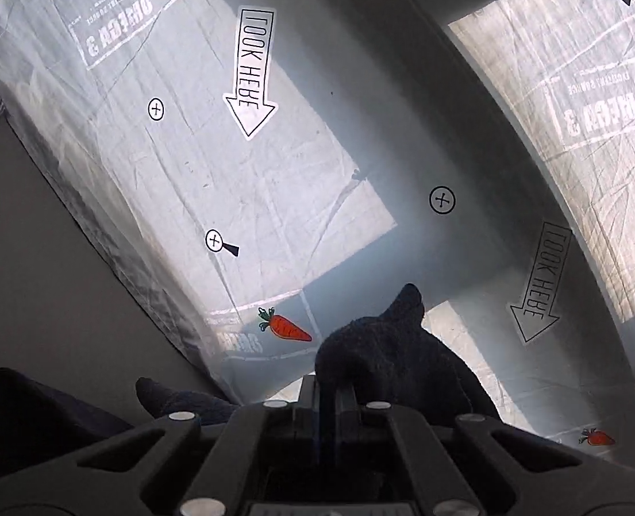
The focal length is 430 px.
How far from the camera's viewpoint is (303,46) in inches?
16.50

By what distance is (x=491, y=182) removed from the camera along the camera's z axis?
1.399 feet

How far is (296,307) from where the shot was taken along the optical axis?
53.4 centimetres

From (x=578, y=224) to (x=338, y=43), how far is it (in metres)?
0.329

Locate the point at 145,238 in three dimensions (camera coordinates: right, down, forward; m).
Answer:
(-0.244, -0.029, 0.578)

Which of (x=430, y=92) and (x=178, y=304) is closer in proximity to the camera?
(x=430, y=92)

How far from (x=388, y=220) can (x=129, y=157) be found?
1.159ft

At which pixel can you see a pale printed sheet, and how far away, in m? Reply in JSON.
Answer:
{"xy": [214, 124], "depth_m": 0.482}

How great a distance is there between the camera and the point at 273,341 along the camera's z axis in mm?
559

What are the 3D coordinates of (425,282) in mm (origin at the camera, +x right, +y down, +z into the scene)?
(123, 27, 482)

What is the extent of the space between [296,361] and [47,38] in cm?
59.1

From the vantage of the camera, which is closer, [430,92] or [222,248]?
[430,92]

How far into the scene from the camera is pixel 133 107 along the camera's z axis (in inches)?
19.87

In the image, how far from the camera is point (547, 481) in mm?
61

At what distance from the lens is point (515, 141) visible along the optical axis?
1.338 ft

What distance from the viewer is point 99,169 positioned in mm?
557

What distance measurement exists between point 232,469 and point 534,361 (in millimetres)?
512
